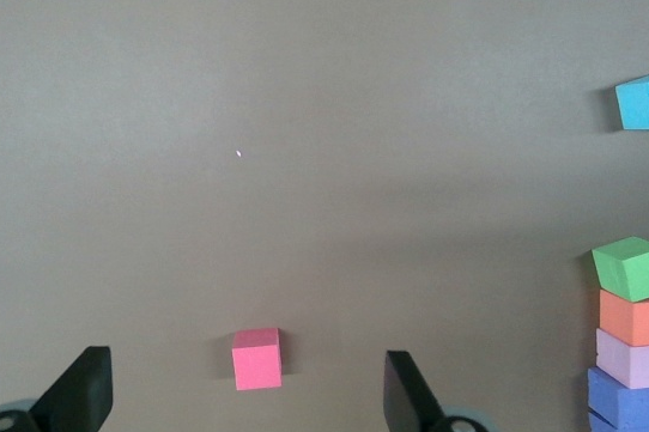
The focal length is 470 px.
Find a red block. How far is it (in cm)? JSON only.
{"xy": [256, 359], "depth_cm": 61.6}
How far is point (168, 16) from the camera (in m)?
0.61
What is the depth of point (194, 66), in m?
0.62
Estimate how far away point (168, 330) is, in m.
0.67
